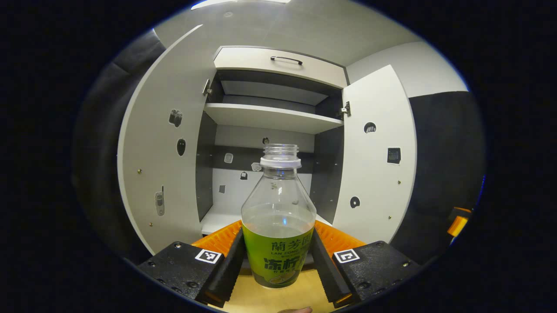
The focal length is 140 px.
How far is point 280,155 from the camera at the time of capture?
10.1 centimetres

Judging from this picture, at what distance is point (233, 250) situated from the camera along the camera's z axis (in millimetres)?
79

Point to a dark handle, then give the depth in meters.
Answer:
(286, 58), 0.376 meters

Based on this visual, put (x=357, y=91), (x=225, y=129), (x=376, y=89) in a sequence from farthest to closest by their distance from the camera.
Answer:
1. (x=225, y=129)
2. (x=357, y=91)
3. (x=376, y=89)

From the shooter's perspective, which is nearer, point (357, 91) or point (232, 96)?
point (357, 91)

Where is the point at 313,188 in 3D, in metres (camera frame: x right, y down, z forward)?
(0.181, 0.169, 0.657)

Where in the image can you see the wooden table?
(256, 300)

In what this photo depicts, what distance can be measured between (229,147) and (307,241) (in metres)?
0.588

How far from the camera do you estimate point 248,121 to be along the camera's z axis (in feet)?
1.801

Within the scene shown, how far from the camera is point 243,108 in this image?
39.6 centimetres

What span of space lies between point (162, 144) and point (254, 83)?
45.9 cm

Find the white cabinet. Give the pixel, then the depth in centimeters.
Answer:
(272, 118), 48.5 centimeters

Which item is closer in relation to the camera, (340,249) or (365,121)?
(340,249)

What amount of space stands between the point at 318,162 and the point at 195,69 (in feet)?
2.068

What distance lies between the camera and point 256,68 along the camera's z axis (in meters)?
0.367

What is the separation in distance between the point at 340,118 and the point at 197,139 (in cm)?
51.6

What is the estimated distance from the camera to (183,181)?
0.865 feet

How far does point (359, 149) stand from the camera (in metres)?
0.361

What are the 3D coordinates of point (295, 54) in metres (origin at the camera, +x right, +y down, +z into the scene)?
(0.070, -0.468, 0.398)

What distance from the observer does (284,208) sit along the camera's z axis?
0.306 feet
